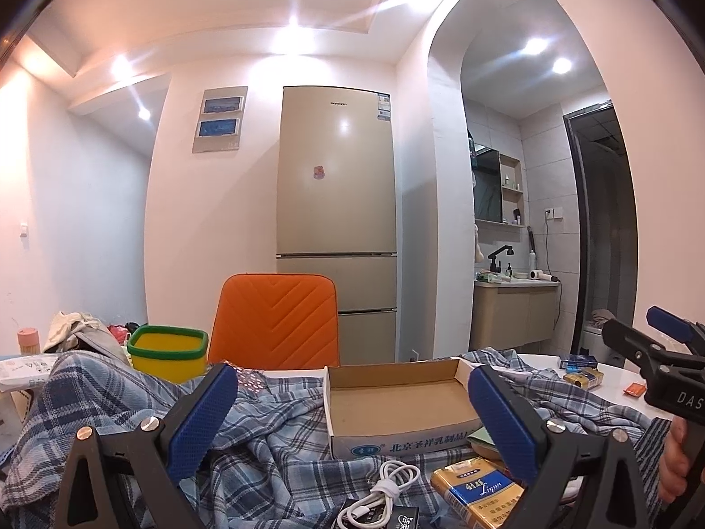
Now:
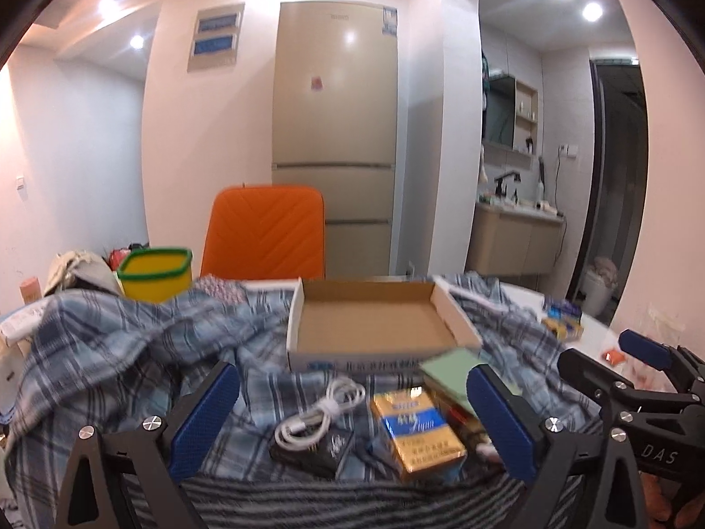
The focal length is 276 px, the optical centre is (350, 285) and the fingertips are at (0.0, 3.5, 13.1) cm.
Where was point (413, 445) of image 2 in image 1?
[489, 506]
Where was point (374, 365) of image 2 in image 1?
[420, 444]
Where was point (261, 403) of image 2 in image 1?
[305, 493]
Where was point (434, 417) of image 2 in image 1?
[499, 478]
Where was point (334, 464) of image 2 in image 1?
out of view
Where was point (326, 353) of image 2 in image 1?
[371, 436]
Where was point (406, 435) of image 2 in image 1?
[479, 499]
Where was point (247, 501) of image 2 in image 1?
out of view
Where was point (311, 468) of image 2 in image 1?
out of view
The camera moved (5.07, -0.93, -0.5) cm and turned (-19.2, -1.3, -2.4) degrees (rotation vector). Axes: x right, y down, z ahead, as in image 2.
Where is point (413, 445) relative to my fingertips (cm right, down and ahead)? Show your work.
Match in image 1: (489, 506)
Lens distortion: too large to triangulate
Depth ≈ 18.2 cm
Right of the camera ≈ 4.9 cm
Down from the camera ≈ 12.2 cm
From the fingertips = (right, down, depth) − fingertips = (4.9, 12.2, 18.2) − (0.0, 3.5, 13.1) = (4.9, 8.7, 5.1) cm
Between the fingers? no
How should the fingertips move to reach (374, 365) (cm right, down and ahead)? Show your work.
Match in image 1: (420, 444)
Lens distortion: too large to triangulate
Depth ≈ 30.6 cm
Right of the camera ≈ 2.7 cm
Down from the camera ≈ 9.1 cm
From the fingertips = (right, down, depth) − fingertips = (2.7, 9.1, 30.6) − (0.0, 3.5, 13.1) = (2.7, 5.6, 17.5) cm
Between the fingers? no
